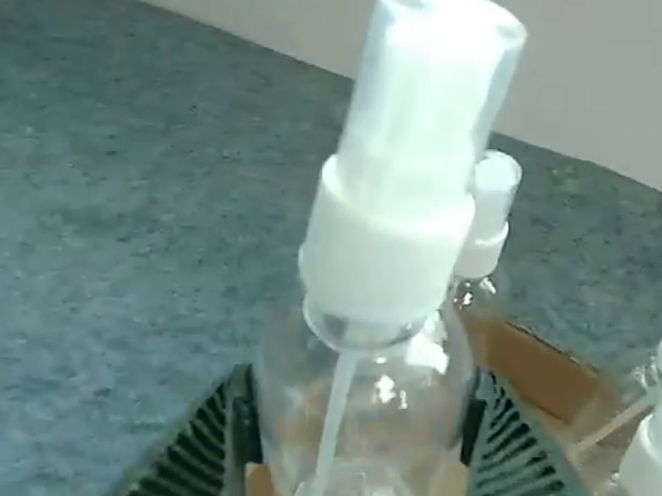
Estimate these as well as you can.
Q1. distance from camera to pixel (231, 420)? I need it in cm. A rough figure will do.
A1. 10

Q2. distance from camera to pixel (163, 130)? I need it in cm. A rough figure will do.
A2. 42

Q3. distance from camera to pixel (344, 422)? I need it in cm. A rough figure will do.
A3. 11

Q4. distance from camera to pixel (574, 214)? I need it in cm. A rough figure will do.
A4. 38

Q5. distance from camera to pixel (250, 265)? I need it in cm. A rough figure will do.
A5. 35

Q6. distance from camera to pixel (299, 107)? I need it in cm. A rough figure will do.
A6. 45

